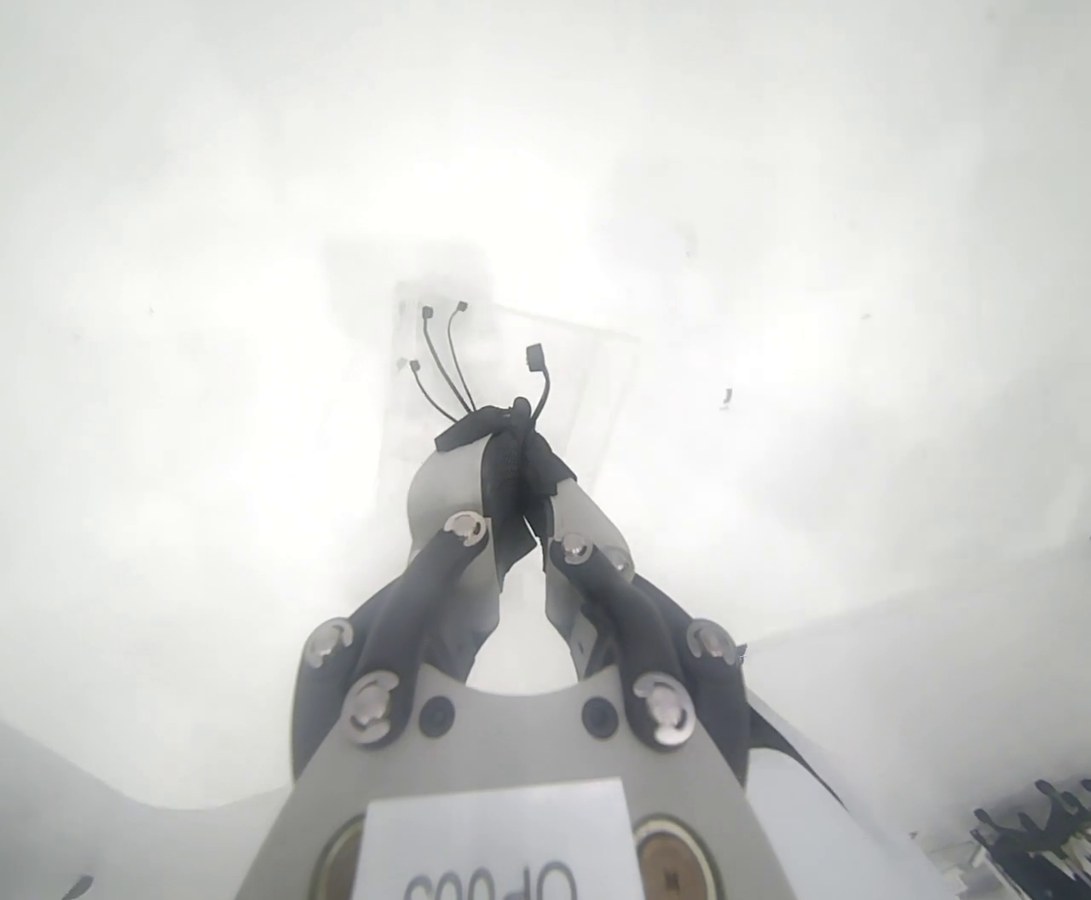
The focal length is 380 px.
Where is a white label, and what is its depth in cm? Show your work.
Position in the image: (547, 842)
Endpoints: (363, 839), (632, 839)
Size in the image = 632 - 363 = 269 px
True size ≈ 3.3 cm
Depth = focal length · true size / size in the image = 380 · 3.3 / 269 = 4.7 cm
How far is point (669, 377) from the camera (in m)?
0.20
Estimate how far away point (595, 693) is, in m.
0.06
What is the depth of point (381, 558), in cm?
22.1
